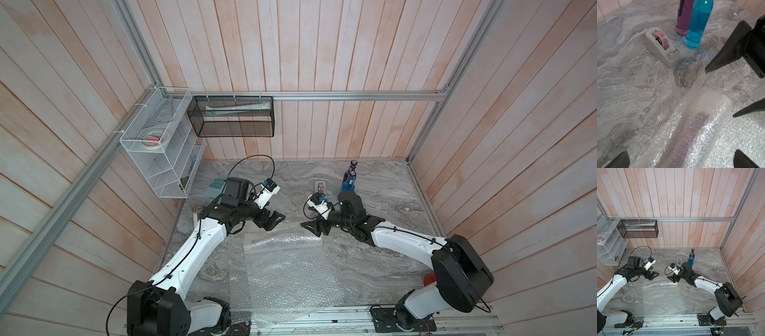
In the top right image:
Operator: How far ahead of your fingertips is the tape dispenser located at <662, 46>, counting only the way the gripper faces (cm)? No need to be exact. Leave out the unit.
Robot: 29
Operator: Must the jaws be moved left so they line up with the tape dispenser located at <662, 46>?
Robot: yes
